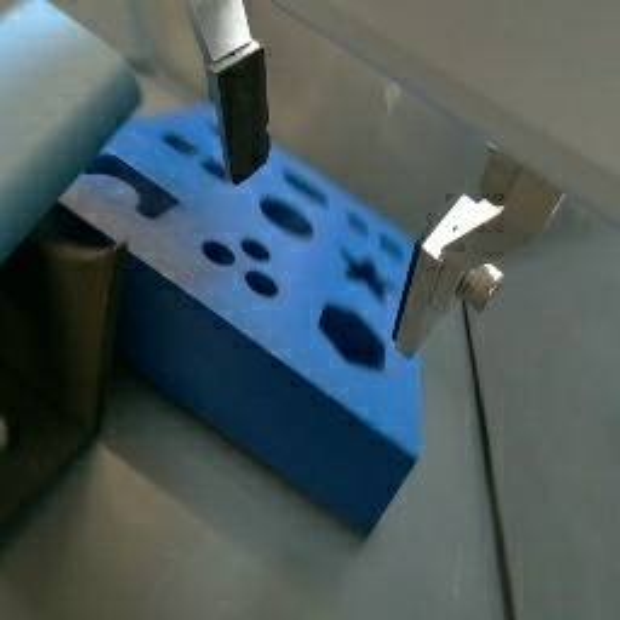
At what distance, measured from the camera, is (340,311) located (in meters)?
0.226

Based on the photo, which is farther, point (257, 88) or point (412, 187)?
point (412, 187)

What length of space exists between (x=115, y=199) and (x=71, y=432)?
90 mm

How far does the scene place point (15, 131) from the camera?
129 mm

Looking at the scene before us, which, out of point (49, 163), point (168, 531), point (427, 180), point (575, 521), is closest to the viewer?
point (49, 163)

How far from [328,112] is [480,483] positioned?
15.39 inches

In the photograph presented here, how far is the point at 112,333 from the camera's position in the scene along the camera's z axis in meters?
0.146

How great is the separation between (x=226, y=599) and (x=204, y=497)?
3.4 centimetres

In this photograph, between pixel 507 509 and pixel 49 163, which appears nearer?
pixel 49 163

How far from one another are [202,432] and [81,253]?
0.293 feet

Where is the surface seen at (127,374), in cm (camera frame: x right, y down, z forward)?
(-9.0, 2.5, 19.3)

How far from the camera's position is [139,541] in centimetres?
14.7

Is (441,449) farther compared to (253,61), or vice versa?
(441,449)

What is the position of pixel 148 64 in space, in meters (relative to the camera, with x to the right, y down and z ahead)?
(-0.218, -0.262, 0.532)

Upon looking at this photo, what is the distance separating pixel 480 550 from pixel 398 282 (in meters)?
0.143

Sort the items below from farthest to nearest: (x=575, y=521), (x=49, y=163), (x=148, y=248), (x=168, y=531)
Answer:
1. (x=575, y=521)
2. (x=148, y=248)
3. (x=168, y=531)
4. (x=49, y=163)

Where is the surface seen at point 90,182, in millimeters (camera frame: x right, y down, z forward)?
(-110, -49, 194)

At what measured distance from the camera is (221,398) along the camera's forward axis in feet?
0.611

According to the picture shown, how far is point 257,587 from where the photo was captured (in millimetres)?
155

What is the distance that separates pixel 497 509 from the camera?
0.240m

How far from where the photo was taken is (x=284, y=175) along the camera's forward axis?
34.0 cm

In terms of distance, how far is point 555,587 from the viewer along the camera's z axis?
19.2 centimetres

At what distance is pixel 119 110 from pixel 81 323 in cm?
6.5
